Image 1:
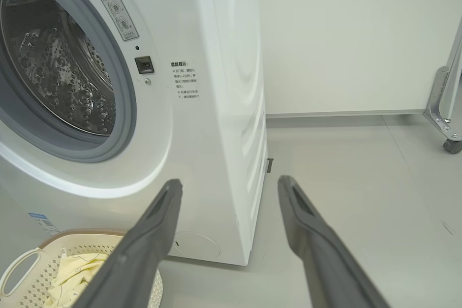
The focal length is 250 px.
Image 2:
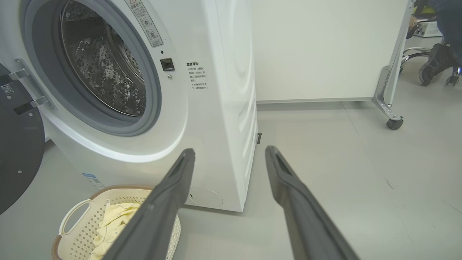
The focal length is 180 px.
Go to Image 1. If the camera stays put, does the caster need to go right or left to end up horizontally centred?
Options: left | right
left
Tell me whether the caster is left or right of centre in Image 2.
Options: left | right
right
